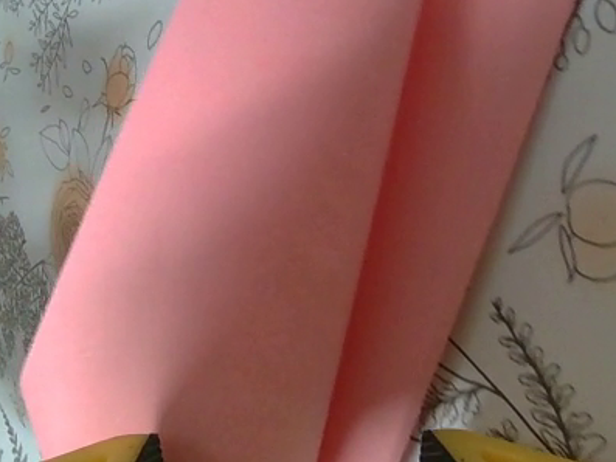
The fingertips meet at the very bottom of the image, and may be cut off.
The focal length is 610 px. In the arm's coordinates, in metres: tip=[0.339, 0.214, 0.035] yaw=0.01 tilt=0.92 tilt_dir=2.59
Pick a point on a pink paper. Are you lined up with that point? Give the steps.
Pink paper: at (210, 290)
Where the gripper would land if lowered vertically: (321, 449)
Gap right in the picture ≈ -0.010 m
Gap up in the picture ≈ 0.026 m
Picture right, in the arm's axes = (cos(yaw), sin(yaw)) = (cos(0.01), sin(0.01)) = (1.000, 0.010)
Picture up, in the arm's axes = (-sin(yaw), cos(yaw)) = (-0.010, 1.000)
Move = gap right * picture right + gap up * picture up = -0.010 * (1.000, 0.010) + 0.026 * (-0.010, 1.000) = (-0.010, 0.026) m
Goal = tip + move = (0.339, 0.214) + (-0.010, 0.026) = (0.329, 0.240) m
Length of the move = sqrt((-0.010)^2 + 0.026^2) = 0.028 m
Lined up (within 0.02 m)? 0.028 >= 0.02, so no
